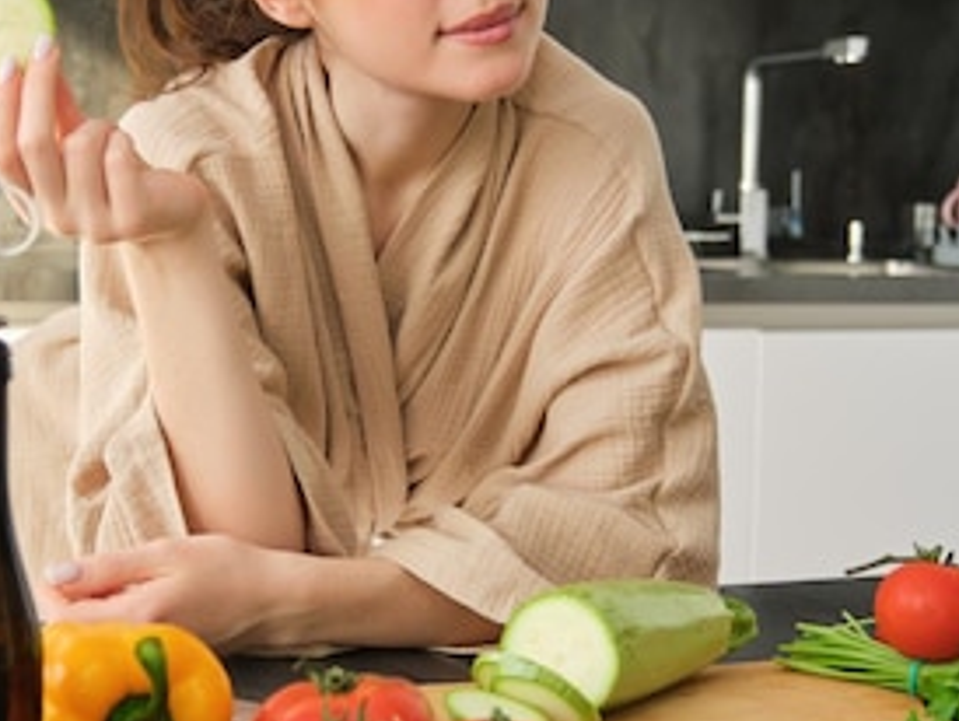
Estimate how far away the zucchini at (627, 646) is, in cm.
102.2
